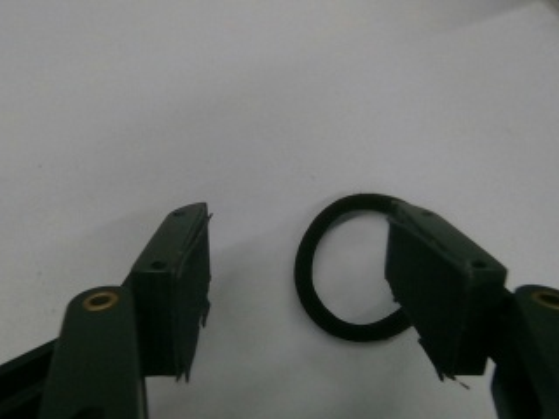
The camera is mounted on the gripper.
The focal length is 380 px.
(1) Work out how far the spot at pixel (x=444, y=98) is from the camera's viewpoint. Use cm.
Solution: 15.8 centimetres.
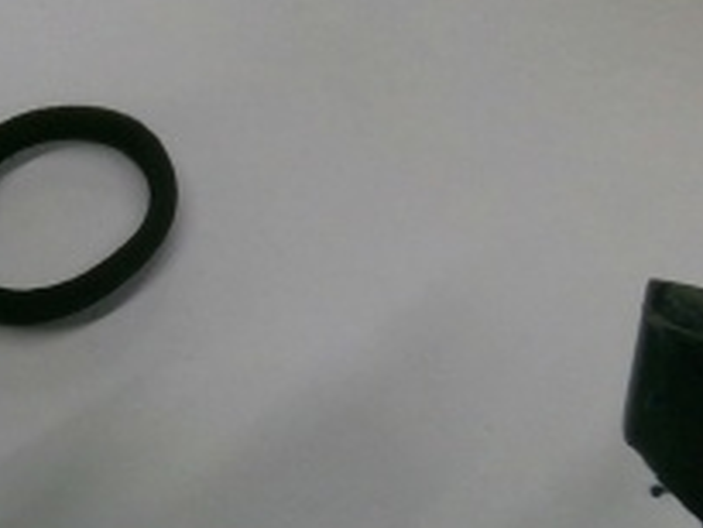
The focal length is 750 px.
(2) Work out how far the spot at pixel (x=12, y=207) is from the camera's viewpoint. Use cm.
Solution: 13.8 centimetres.
